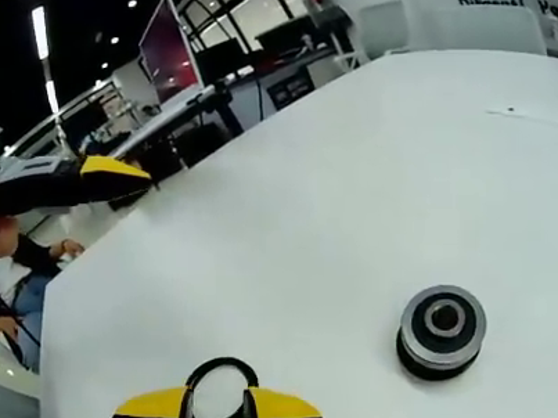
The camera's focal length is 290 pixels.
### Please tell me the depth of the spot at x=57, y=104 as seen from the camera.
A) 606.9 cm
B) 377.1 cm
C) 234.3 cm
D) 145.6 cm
B)

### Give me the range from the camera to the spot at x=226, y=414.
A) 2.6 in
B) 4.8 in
B)

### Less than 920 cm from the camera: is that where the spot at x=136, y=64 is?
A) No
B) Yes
B)

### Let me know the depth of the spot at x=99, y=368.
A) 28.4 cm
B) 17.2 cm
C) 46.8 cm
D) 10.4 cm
B)

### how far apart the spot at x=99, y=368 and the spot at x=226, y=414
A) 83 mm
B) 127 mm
B)

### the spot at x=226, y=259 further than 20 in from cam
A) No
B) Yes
A)

